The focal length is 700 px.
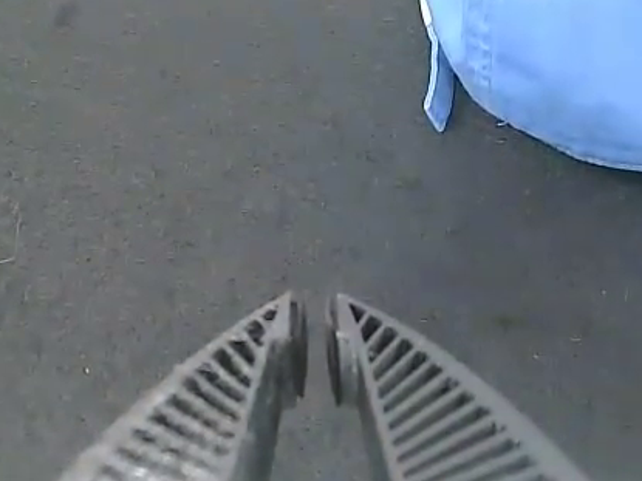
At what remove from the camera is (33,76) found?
30.1cm

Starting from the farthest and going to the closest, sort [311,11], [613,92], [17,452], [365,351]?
[311,11] → [17,452] → [613,92] → [365,351]

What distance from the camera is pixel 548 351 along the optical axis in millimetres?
227

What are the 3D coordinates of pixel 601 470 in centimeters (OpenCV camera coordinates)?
(8.5, 7.0, 21.2)

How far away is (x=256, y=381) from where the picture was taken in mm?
108

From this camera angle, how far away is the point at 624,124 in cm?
21.1

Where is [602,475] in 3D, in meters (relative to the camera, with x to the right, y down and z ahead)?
(0.085, 0.071, 0.211)

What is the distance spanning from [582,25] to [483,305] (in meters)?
0.10

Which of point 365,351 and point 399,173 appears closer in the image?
point 365,351

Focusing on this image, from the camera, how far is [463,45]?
0.22m

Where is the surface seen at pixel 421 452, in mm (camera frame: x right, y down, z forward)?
(13, 28, 94)

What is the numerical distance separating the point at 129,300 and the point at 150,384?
3.2cm

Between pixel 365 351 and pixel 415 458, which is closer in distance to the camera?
pixel 415 458

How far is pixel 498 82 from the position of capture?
0.22 metres

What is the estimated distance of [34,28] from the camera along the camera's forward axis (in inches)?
12.25

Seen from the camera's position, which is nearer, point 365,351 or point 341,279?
point 365,351

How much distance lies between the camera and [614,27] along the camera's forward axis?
195 mm

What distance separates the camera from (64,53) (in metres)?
0.30

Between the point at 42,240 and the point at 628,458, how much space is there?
215 millimetres

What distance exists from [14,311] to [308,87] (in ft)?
0.45

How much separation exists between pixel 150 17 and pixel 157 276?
0.12m

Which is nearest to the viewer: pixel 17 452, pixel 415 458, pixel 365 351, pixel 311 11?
pixel 415 458
